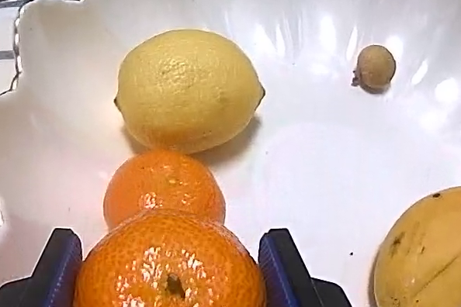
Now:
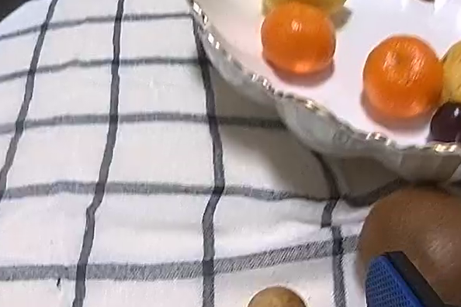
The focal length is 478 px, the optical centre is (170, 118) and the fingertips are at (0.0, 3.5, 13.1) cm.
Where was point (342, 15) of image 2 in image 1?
[246, 134]
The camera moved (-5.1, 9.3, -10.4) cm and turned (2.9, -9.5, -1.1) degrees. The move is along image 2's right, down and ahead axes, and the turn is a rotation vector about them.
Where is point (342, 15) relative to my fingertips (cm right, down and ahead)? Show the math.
Match in image 1: (246, 134)
Lens distortion: noticeable, but triangulation still works here
With the camera's turn undone = (246, 134) rotated by (-2.9, 9.5, 1.1) degrees = (330, 162)
Parallax in y = 162 - 15 = 147 px
Pixels from centre = 162 - 118 = 44 px
Depth = (focal length * move down - pixels from centre * move ahead) / parallax = (478 * 9.3 - 44 * (-10.4)) / 147 = (4445.4 - (-457.6)) / 147 = 4903 / 147 = 33.4 cm
Right of the camera ~ 12.9 cm
Down from the camera ~ -7.7 cm
Offset = (right, down, depth) - fingertips = (12.9, -7.7, 33.4) - (0.0, 3.5, 13.1) = (12.9, -11.2, 20.3) cm
Is that point where the fingertips would close? no
